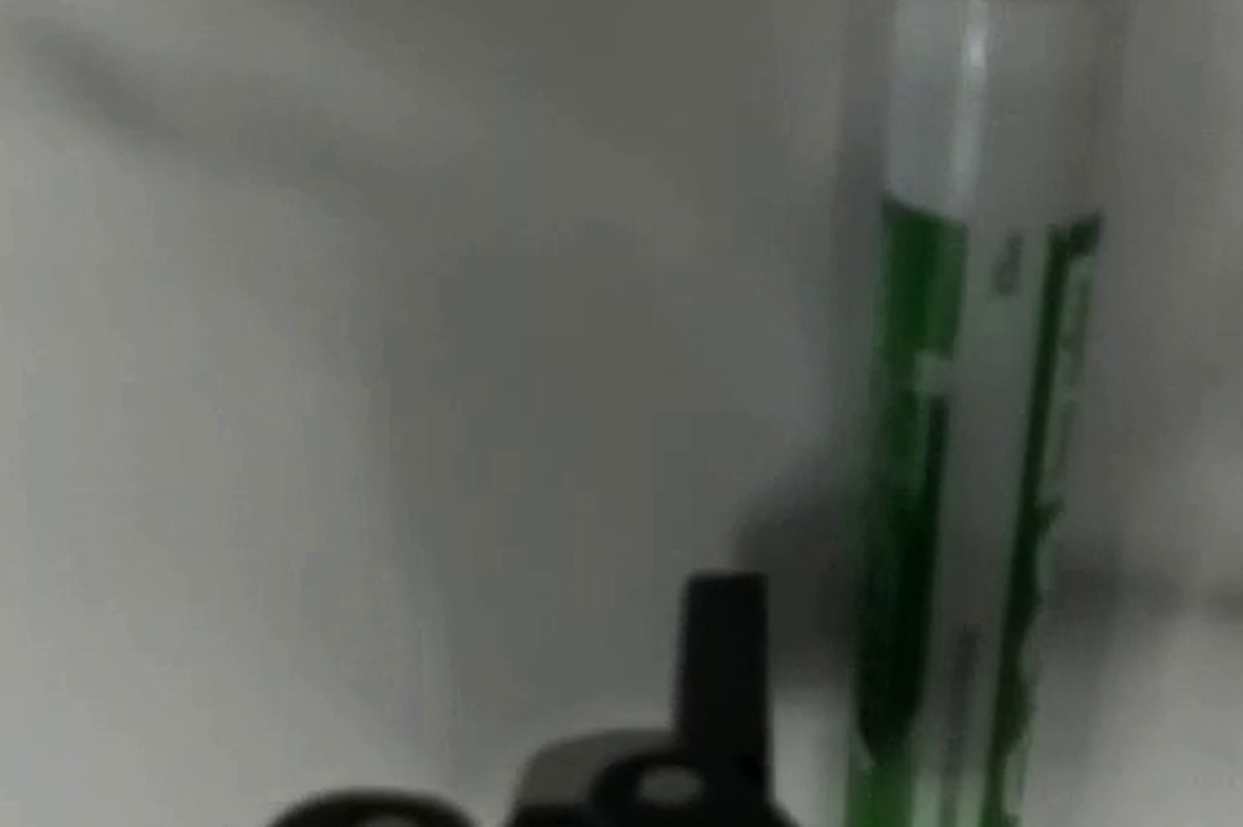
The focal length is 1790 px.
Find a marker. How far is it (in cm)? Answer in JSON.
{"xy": [1009, 3], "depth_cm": 13.3}
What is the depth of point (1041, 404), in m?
0.150
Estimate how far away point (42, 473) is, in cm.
15.8
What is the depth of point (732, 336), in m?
0.155
